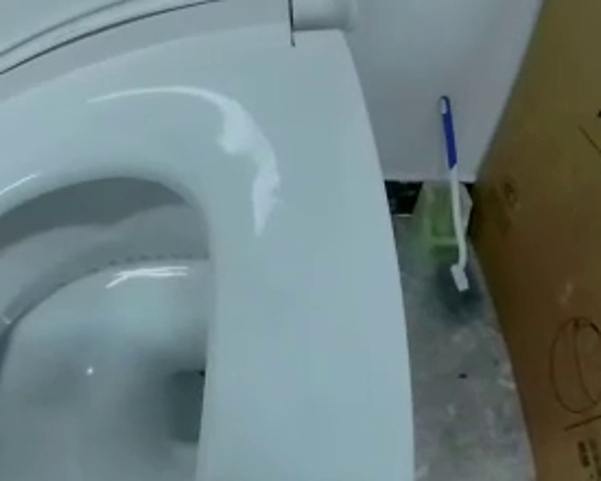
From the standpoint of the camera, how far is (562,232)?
15.57 inches

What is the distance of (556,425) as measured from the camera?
0.339 metres

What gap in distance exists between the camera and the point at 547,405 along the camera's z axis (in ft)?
1.204

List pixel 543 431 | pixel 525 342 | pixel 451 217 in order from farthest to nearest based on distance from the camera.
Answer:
pixel 451 217 > pixel 525 342 > pixel 543 431

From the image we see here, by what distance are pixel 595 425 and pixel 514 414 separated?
0.513 ft

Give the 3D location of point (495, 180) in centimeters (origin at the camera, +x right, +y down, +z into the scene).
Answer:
(34.7, -12.6, 58.0)

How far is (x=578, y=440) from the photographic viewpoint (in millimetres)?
293

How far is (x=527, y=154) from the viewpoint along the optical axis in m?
0.483

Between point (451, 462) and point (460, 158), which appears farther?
point (460, 158)

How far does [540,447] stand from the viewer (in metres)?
0.355

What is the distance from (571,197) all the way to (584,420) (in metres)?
0.286

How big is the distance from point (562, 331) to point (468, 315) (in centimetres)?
18.7

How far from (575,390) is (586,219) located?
0.709ft

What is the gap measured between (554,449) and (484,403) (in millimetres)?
128

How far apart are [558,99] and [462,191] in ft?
0.818

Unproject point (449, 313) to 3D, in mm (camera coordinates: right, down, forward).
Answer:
(265, 117, 552)

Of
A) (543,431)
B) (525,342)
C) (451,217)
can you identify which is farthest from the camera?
(451,217)

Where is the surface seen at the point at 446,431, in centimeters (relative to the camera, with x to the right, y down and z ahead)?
(22.4, 26.8, 40.7)

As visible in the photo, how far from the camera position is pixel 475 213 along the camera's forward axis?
651 mm

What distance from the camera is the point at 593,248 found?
33.6cm

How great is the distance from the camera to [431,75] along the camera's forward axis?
0.521 metres

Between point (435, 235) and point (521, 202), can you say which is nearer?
point (521, 202)

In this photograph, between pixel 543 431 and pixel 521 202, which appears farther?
pixel 521 202
